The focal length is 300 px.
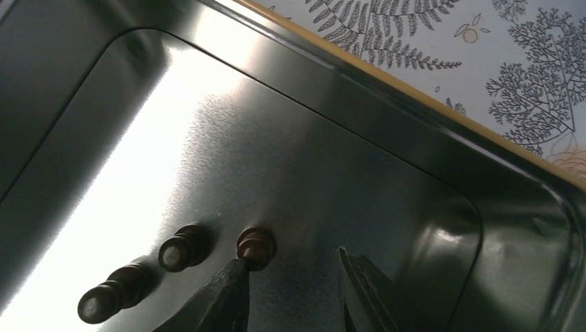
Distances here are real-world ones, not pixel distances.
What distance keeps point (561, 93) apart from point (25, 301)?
251 mm

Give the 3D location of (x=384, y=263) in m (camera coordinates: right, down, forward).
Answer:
(0.038, 0.040, 0.124)

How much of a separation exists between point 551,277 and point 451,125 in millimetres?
60

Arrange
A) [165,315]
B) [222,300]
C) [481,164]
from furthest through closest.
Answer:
[165,315]
[481,164]
[222,300]

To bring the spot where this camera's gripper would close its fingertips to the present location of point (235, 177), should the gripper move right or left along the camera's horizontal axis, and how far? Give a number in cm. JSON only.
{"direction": "left", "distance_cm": 2.6}

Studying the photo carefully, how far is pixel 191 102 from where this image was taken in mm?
125

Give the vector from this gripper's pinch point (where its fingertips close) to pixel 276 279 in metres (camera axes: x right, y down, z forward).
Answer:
(-0.009, 0.011, 0.025)

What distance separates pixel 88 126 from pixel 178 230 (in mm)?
57

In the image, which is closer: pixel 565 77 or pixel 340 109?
pixel 340 109

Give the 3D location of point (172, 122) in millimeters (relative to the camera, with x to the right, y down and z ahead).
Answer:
(-51, -19, 123)

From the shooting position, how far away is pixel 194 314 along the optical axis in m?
0.060

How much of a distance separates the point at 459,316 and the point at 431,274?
20 millimetres

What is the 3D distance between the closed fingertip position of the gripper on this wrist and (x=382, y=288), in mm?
33

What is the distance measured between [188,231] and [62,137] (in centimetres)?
6.5

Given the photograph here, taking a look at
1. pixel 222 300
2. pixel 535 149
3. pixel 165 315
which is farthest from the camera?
pixel 535 149

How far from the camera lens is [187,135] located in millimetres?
123

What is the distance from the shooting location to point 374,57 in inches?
5.47

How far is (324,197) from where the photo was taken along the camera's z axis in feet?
0.410

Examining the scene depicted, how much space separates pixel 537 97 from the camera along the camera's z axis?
0.143 meters

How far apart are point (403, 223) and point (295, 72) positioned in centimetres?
7.7

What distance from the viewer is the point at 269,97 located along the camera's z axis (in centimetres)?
12.7

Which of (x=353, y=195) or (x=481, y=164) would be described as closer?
(x=481, y=164)

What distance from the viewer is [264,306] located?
0.389ft

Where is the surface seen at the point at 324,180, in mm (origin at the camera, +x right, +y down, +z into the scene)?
(13, 5, 126)

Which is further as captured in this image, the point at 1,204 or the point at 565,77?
the point at 565,77

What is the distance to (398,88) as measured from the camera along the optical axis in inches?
3.08

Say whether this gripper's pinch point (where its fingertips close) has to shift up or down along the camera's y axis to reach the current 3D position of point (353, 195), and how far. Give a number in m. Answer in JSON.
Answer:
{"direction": "up", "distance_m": 0.023}
